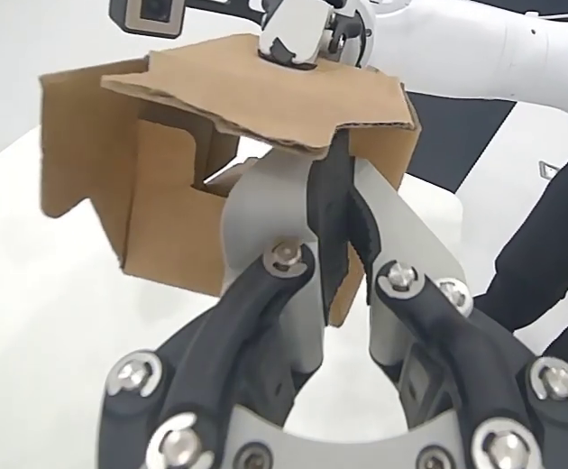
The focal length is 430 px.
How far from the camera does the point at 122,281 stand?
498mm

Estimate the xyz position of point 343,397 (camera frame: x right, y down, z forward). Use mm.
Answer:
(62, 165, 463)

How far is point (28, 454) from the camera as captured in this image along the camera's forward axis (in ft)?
1.311

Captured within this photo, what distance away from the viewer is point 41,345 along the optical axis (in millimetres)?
449

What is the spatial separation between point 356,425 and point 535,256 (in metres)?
0.549

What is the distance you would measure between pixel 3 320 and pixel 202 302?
0.186m

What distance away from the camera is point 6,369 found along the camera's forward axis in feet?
1.419

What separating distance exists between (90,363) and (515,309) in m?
0.867

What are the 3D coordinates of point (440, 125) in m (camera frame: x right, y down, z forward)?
(0.450, -0.309, 1.176)

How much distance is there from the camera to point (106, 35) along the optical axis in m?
1.817

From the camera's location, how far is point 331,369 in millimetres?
478

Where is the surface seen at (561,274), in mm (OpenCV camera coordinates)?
(521, 82, 767)

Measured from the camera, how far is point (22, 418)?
0.413m

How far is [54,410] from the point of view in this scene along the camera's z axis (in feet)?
1.380

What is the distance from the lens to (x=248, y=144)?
25.60 inches

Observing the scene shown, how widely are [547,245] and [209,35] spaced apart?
5.911ft

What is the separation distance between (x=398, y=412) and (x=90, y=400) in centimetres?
29.5
